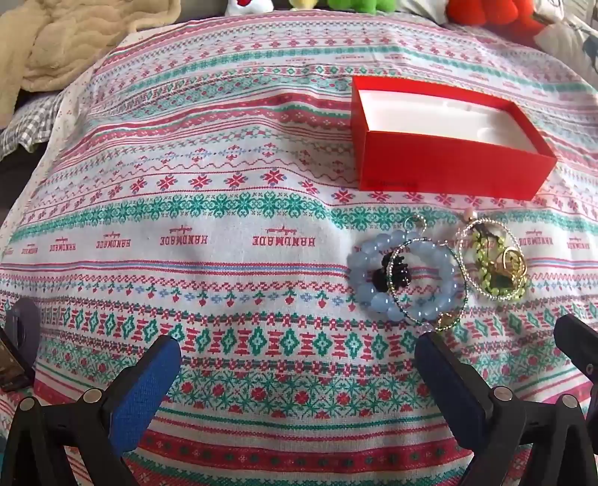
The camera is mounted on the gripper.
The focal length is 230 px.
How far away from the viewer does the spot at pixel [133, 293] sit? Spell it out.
seventeen centimetres
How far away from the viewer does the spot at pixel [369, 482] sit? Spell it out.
ten centimetres
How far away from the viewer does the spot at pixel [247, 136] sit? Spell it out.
twenty-two centimetres
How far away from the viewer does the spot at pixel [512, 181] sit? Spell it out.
eighteen centimetres
